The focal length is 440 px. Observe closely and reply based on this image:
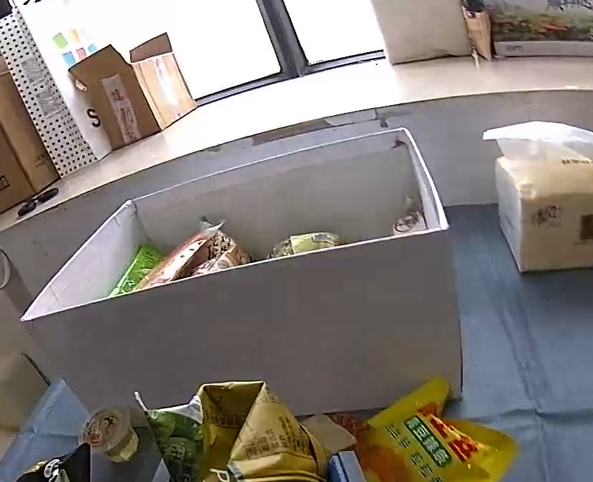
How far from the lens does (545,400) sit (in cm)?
23.1

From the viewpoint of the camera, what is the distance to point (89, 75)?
2.584 feet

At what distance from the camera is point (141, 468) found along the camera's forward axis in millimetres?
270

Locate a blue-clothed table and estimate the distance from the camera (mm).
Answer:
[586,430], 202 mm

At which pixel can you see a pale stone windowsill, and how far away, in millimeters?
[514, 86], 428 millimeters

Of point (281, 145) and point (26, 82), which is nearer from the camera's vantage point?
point (281, 145)

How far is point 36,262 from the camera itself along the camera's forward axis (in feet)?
2.099

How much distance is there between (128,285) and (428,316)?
0.274 m

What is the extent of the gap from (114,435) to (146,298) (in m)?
0.114

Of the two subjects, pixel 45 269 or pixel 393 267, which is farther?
pixel 45 269

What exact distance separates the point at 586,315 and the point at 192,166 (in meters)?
0.442

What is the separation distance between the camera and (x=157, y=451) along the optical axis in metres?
0.281

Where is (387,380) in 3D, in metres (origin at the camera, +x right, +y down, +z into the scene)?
(0.056, 0.082, 0.252)

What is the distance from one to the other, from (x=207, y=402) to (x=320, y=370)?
0.154 meters

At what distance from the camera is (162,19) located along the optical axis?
0.974 meters

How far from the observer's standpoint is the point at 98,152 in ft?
2.741

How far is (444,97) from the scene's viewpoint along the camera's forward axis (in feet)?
1.418

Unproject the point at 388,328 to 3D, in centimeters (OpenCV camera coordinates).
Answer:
(5.1, 4.6, 23.3)

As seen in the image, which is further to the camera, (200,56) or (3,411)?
(200,56)
